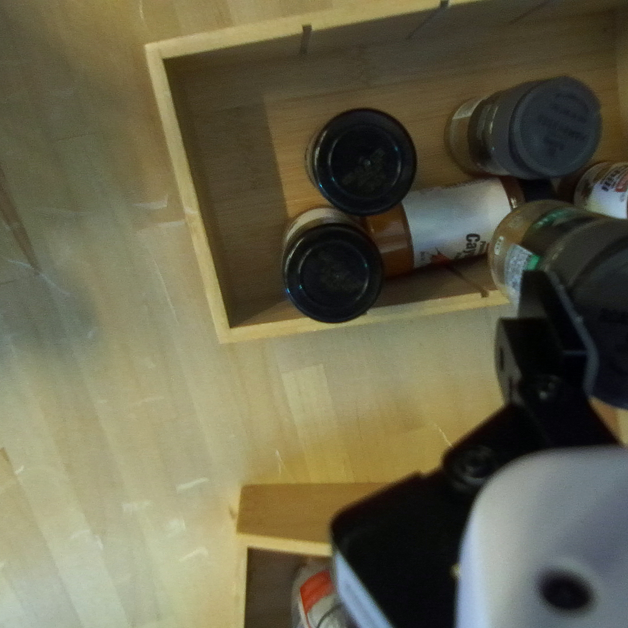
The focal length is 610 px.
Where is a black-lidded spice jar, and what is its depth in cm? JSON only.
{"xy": [362, 149], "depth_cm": 25.4}
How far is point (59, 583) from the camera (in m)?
0.40
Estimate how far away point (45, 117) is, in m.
0.33
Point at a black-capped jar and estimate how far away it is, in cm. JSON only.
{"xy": [521, 131], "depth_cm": 26.1}
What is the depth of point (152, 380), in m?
0.38
